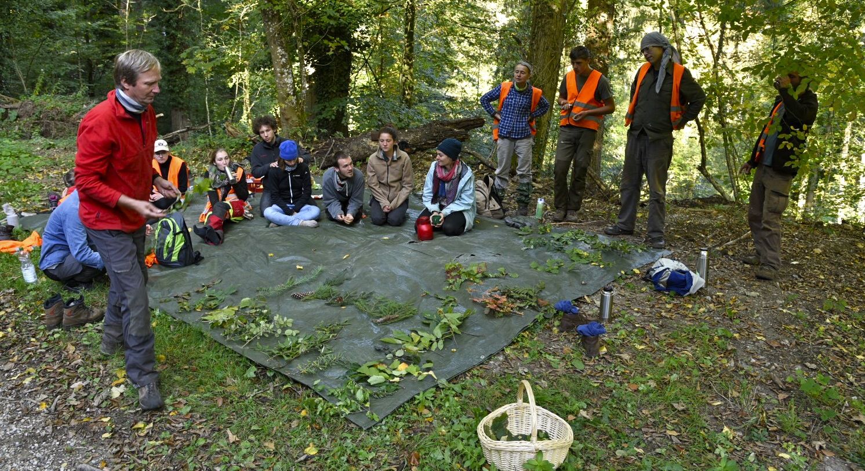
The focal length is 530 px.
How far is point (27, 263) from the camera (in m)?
4.730
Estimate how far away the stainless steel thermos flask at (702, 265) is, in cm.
478.9
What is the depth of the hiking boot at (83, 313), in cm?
412.9
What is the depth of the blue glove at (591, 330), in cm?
375.2
